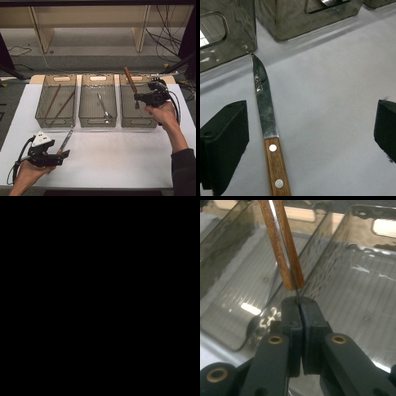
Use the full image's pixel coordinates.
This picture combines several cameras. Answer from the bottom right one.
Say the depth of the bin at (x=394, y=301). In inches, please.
Its depth is about 10.3 in.

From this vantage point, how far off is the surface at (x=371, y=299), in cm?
27.0 cm or so.

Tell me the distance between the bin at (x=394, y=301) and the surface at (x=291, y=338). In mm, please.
Roughly 234 mm.

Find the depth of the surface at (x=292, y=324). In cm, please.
I'd estimate 7.7 cm.

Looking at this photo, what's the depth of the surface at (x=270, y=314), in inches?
It's about 8.3 in away.

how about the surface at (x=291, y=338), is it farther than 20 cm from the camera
No.

